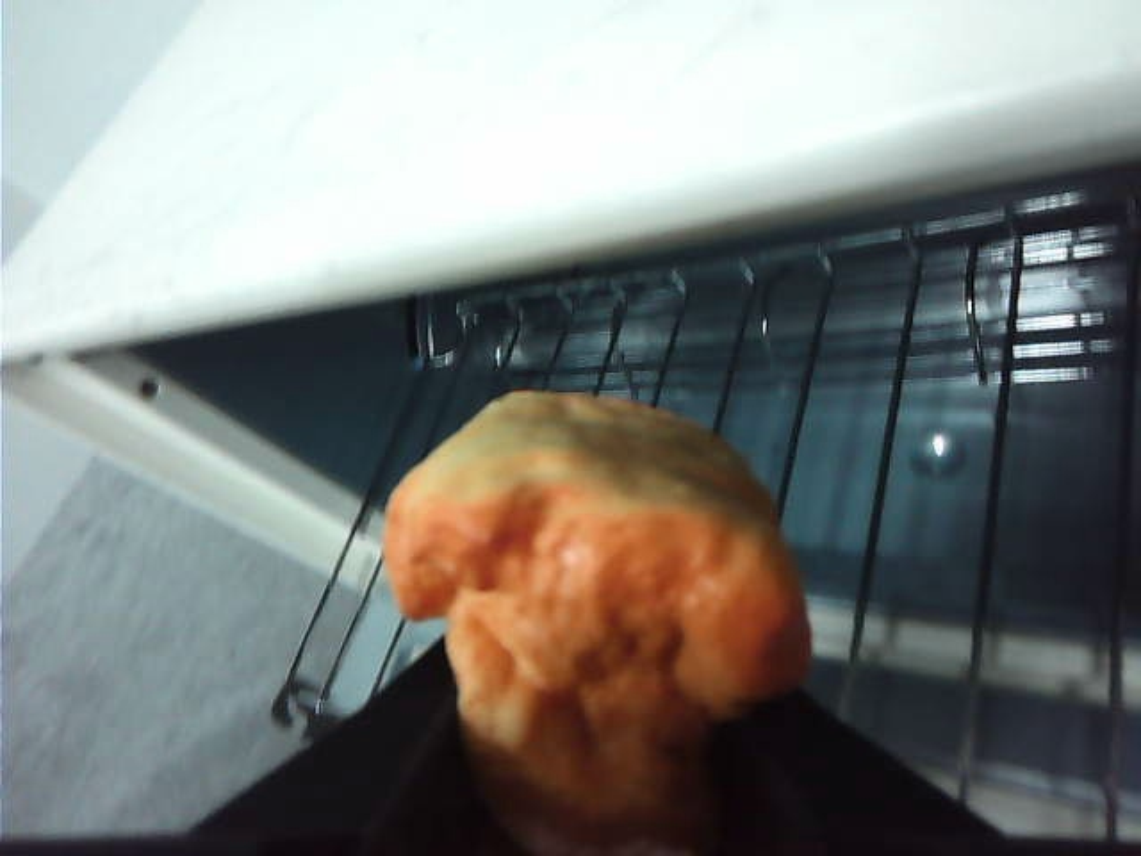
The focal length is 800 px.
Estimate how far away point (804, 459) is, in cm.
26.5
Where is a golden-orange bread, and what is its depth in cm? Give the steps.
Position in the image: (599, 553)
Edges: (459, 687), (784, 544)
Size in pixels = sqrt((784 - 459)^2 + (687 - 544)^2) = 355 px
Physical size: about 3.7 cm
Distance = focal length * physical size / size in pixels = 800 * 3.7 / 355 = 8.3 cm
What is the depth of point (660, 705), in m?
0.080
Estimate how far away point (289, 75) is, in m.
0.160
